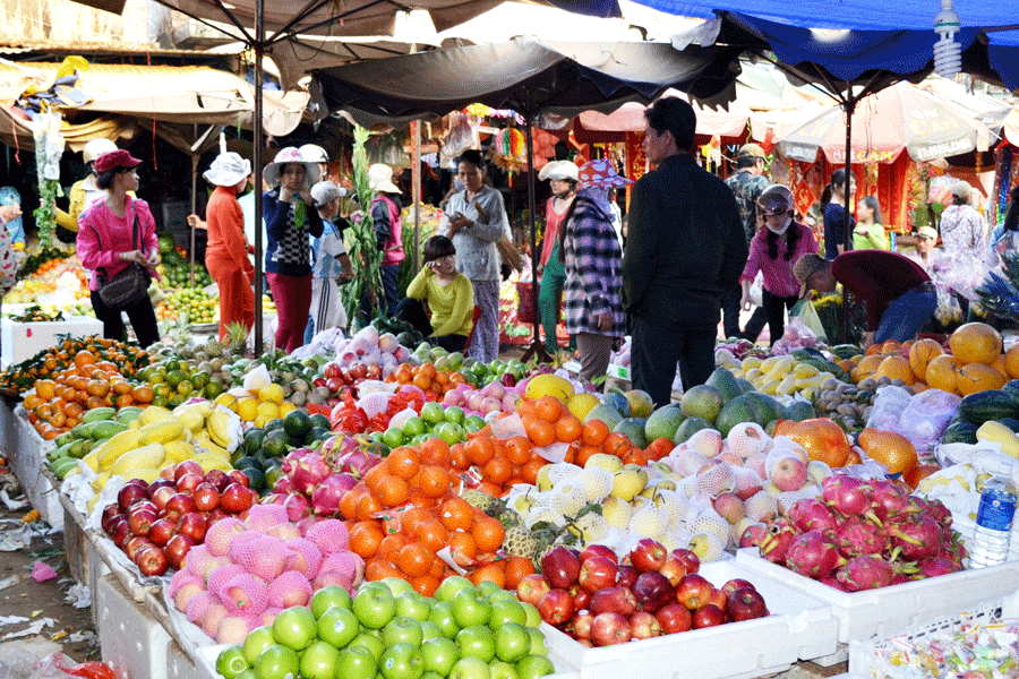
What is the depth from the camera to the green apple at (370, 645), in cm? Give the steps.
Edges: (347, 645), (380, 662)
True size across the view ≈ 7.6 cm
Size in pixels = √((380 − 347)² + (662 − 645)²) = 37 px
Focal length ≈ 940 px
Depth = focal length × true size / size in pixels = 940 × 7.6 / 37 = 193.1 cm
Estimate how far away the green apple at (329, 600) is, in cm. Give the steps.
Edges: (310, 606), (350, 595)
True size across the view ≈ 9.1 cm
Size in pixels = √((350 − 310)² + (606 − 595)²) = 41 px
Depth = focal length × true size / size in pixels = 940 × 9.1 / 41 = 208.6 cm
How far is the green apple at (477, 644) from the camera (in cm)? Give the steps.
Edges: (455, 641), (494, 641)
True size across the view ≈ 8.1 cm
Size in pixels = 494 − 455 = 39 px
Depth = focal length × true size / size in pixels = 940 × 8.1 / 39 = 195.2 cm
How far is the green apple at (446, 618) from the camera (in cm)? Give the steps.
Edges: (433, 604), (459, 631)
True size across the view ≈ 8.0 cm
Size in pixels = √((459 − 433)² + (631 − 604)²) = 37 px
Depth = focal length × true size / size in pixels = 940 × 8.0 / 37 = 203.2 cm
